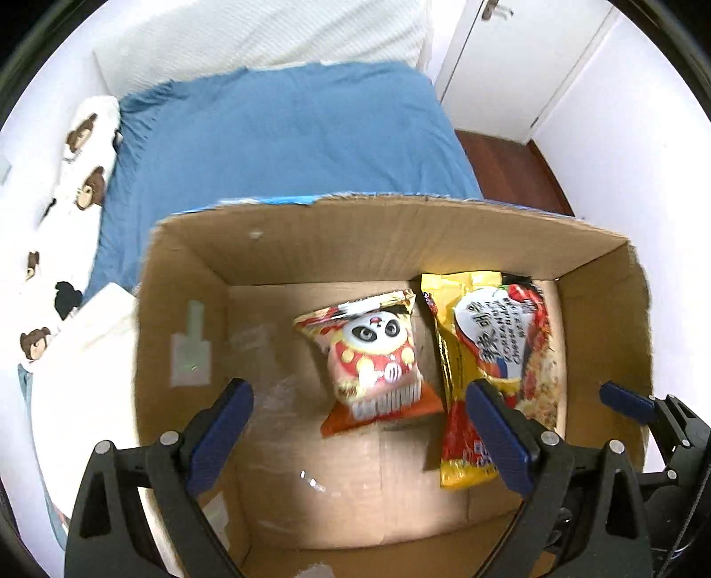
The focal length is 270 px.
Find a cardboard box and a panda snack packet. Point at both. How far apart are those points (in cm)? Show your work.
Cardboard box: at (305, 498), depth ≈ 16.6 cm
Panda snack packet: at (366, 342), depth ≈ 16.7 cm
Gap across the image ≈ 13.3 cm
Depth gap = 16.7 - 16.6 = 0.1 cm
Straight-line distance = sqrt(gap across the image^2 + depth gap^2) = sqrt(13.3^2 + 0.1^2) = 13.3 cm
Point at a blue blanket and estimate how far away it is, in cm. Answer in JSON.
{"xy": [312, 131], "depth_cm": 66.6}
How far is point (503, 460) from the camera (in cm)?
6.9
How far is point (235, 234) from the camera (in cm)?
13.0
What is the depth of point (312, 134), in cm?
66.2
